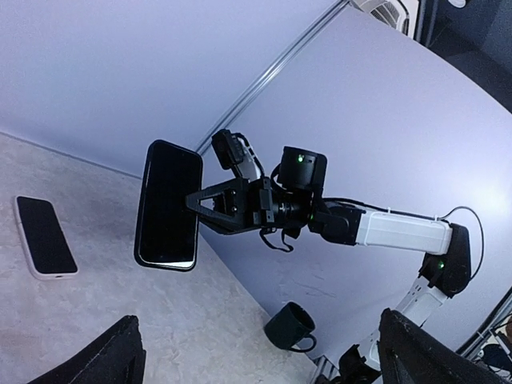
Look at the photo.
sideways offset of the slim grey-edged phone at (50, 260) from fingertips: left 28 centimetres
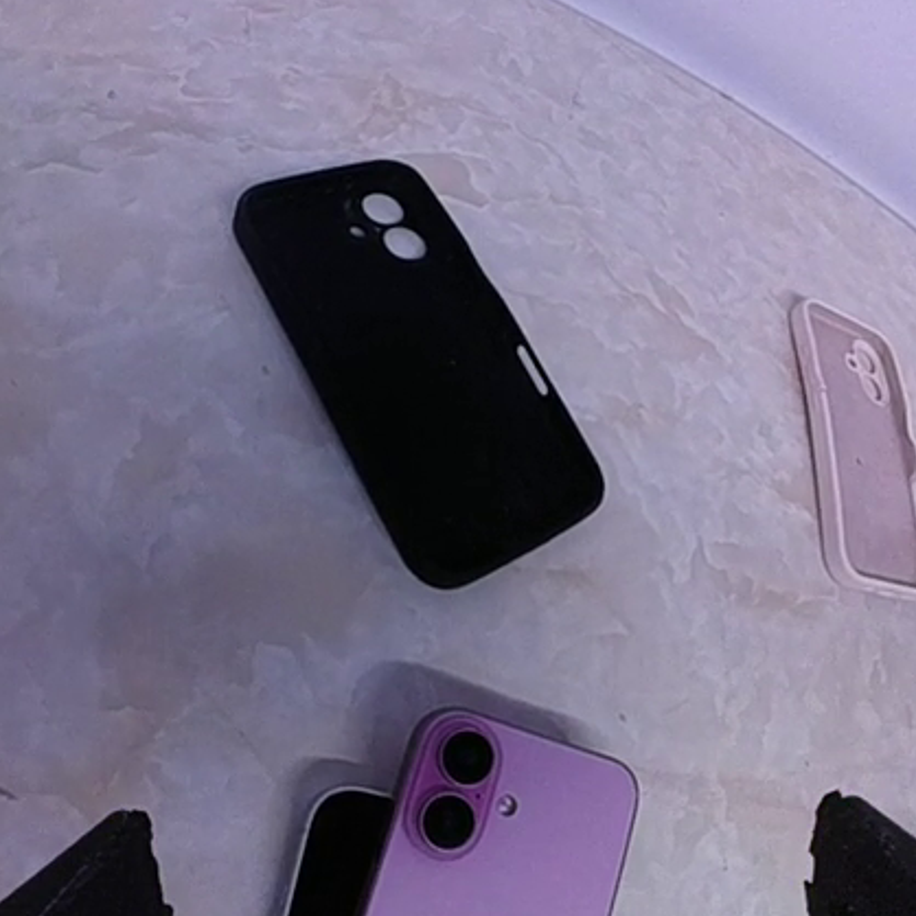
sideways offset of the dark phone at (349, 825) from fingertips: left 3 centimetres
